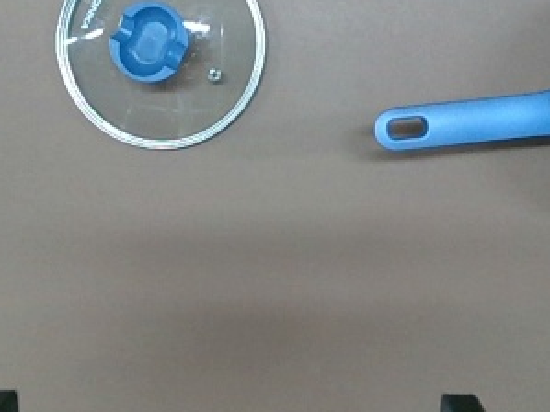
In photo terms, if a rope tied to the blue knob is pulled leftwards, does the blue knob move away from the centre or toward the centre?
away from the centre
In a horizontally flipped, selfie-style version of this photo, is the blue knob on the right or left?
right
